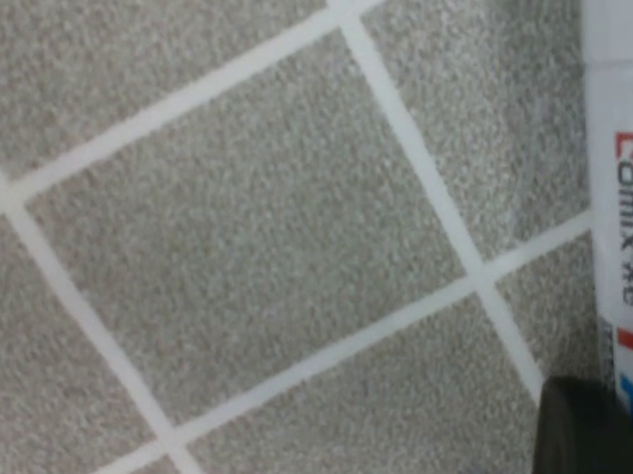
Distance of the spot at (295, 192) from camera < 23cm? (Y/N)

Y

depth from camera for the spot at (7, 121)
Use cm. No need to be exact. Reply in plain English.

Approximately 11cm.

Checking: how far is the spot at (94, 459) from the spot at (484, 436) (cm)? No need to be exact. Reply in plain English.

roughly 5cm

If I'm looking through this camera, how far away is the spot at (484, 436) (cm)? No need to be exact. Reply in plain English.

The camera is 12cm from the spot at (484, 436).

Along the viewing direction, how far away is the spot at (500, 163) (cm)? No need to be exact. Reply in plain English.

Depth: 11cm.

Estimate the distance between the camera and the spot at (560, 187). Use cm. No need to be exact. Reply in plain English.

Somewhere near 11cm.

